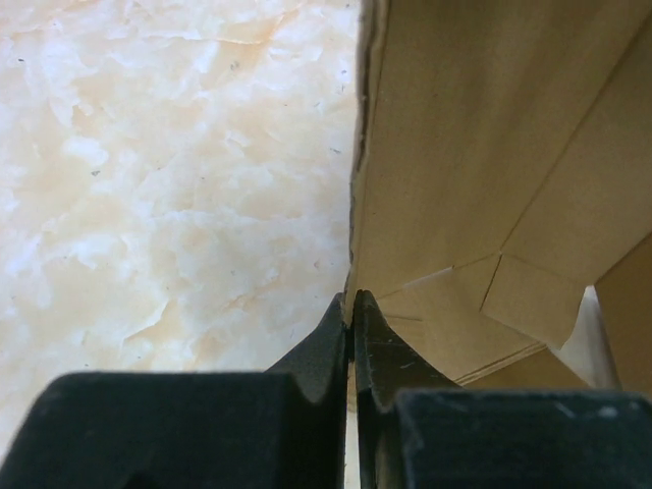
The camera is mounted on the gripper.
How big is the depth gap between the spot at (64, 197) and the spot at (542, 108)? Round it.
approximately 3 inches
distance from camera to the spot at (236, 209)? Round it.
approximately 9 inches
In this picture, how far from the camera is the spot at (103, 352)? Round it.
approximately 8 inches
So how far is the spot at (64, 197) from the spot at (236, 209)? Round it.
approximately 4 inches
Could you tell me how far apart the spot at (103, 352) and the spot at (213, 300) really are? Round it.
approximately 2 inches
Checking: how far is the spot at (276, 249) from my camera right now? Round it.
approximately 9 inches
